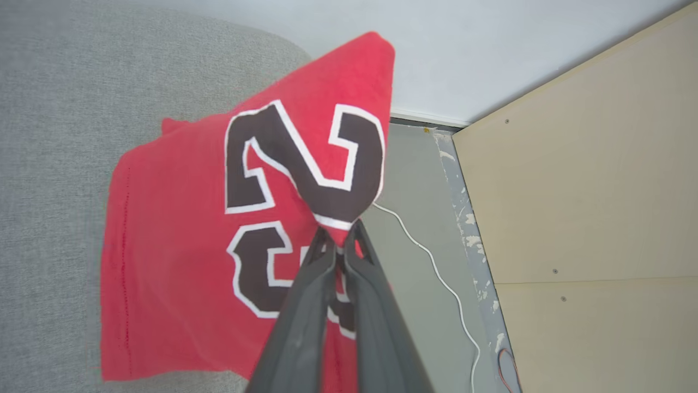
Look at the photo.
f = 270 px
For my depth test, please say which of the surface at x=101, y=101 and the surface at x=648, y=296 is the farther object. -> It's the surface at x=648, y=296.
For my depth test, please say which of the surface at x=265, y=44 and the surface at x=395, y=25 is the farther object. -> It's the surface at x=395, y=25.
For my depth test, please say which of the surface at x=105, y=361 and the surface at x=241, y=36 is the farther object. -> It's the surface at x=241, y=36.
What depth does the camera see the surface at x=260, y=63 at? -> Close to 32.8 cm.
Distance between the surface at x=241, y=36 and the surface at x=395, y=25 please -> I get 29.2 cm.
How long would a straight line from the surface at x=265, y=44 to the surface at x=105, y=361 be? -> About 37.2 cm, straight-line.
